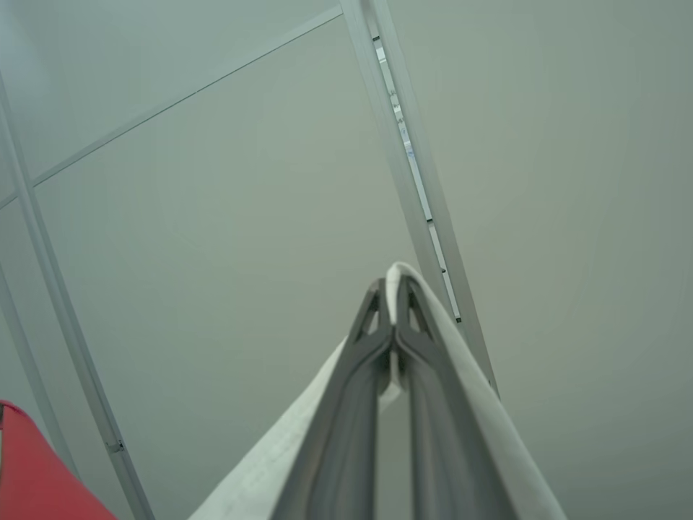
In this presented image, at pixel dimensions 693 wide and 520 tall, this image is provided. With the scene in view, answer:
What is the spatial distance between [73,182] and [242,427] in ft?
2.45

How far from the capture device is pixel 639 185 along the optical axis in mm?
531

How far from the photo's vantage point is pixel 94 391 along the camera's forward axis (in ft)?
3.27

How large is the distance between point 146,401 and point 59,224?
0.52 m

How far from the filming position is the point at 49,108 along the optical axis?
36.28 inches

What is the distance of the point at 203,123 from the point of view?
0.80 m

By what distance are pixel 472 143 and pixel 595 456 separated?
605 millimetres

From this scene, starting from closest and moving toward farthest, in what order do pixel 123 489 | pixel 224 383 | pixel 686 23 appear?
pixel 686 23 < pixel 224 383 < pixel 123 489

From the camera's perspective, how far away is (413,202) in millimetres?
659

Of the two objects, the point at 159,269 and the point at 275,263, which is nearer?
the point at 275,263

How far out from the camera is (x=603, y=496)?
589mm

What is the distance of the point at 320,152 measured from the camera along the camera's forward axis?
27.97 inches

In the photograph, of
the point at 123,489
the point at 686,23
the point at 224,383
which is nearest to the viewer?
the point at 686,23

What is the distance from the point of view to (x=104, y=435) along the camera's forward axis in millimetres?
1004

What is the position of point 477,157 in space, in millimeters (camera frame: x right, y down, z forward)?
(234, -183, 617)

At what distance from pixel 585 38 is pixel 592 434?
2.239 feet

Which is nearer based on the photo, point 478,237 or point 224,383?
point 478,237

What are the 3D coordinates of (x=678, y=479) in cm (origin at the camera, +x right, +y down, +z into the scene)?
(57.5, 38.4, 54.2)

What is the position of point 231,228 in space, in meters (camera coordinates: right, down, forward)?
(-0.248, -0.068, 0.801)

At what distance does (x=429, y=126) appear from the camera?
0.64m

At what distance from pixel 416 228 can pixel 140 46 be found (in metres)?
0.73

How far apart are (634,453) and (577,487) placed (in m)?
0.12

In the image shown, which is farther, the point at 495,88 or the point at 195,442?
the point at 195,442
